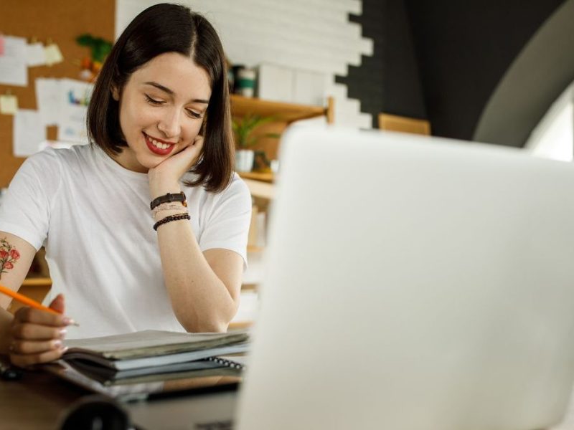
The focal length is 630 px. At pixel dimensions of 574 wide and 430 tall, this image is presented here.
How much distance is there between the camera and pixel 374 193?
0.44 m

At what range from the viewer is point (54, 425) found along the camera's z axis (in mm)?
560

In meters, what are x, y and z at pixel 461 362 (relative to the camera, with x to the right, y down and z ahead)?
(0.14, 0.12, 0.52)

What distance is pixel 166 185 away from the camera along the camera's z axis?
4.18 ft

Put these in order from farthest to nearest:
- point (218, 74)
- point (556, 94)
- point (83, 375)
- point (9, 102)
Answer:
point (556, 94)
point (9, 102)
point (218, 74)
point (83, 375)

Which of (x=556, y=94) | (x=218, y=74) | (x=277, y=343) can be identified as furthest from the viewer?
(x=556, y=94)

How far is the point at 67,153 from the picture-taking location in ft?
4.61

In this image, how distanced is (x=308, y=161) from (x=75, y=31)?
3190mm

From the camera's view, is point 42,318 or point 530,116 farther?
point 530,116

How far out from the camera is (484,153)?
1.58 feet

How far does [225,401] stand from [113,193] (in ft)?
2.77

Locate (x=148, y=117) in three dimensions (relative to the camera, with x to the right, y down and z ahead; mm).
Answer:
(-285, -200, 1302)

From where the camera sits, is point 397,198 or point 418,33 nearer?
point 397,198

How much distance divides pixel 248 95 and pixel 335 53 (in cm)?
84

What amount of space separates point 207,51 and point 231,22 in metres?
2.48

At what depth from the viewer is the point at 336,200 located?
1.40 feet

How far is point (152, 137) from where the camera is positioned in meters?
1.34

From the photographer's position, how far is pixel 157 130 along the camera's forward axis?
133 centimetres

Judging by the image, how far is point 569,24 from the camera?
11.8 feet

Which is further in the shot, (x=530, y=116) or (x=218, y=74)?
(x=530, y=116)

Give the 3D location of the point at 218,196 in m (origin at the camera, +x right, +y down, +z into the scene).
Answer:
(-0.16, -0.04, 1.44)

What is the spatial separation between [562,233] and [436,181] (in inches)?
6.1

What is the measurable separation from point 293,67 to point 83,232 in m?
2.81
